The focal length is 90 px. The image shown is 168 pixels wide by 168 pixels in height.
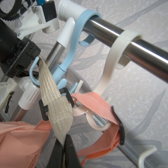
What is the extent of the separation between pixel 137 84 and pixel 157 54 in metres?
0.287

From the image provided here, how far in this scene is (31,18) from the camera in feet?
0.484

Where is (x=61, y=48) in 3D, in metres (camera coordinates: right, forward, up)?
(-0.038, 0.148, 0.053)

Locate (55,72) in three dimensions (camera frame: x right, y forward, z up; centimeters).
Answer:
(-4.4, 13.8, 1.7)

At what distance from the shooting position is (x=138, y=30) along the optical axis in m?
0.371

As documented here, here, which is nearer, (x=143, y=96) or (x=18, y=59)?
(x=18, y=59)

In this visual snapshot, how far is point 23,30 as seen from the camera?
0.464 feet

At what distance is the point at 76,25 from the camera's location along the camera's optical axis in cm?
12.5

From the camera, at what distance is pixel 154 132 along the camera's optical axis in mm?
373

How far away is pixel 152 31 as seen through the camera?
0.365 meters

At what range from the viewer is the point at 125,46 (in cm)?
11.1

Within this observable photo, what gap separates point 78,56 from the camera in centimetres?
40.6

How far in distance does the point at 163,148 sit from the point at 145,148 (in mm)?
50

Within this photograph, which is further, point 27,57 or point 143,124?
point 143,124

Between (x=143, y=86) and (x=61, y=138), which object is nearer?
(x=61, y=138)

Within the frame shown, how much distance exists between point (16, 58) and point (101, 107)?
0.143 meters

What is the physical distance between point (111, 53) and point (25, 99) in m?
0.155
